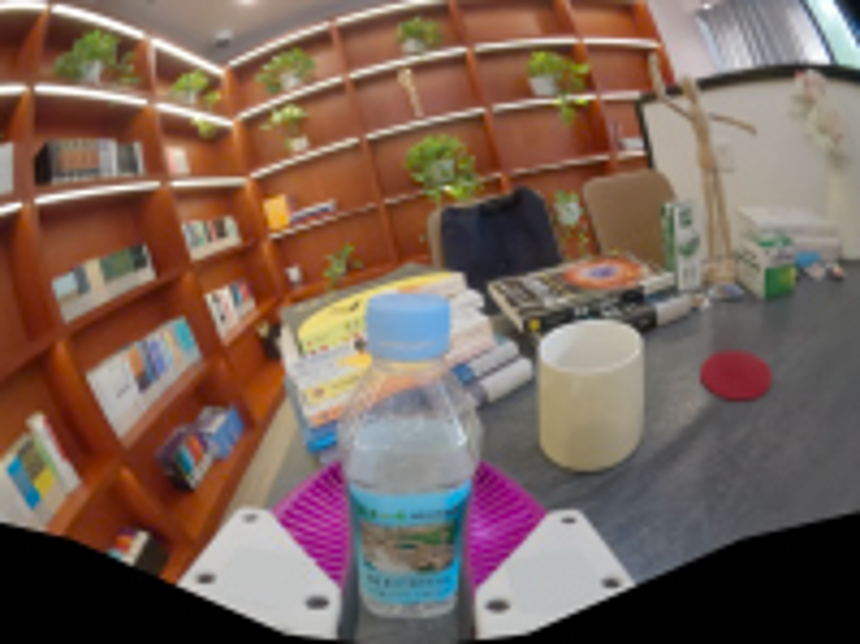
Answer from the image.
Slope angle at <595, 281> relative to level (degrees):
2°
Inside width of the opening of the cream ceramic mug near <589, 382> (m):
0.073 m
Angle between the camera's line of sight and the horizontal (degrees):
20°
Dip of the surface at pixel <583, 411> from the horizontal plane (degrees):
87°
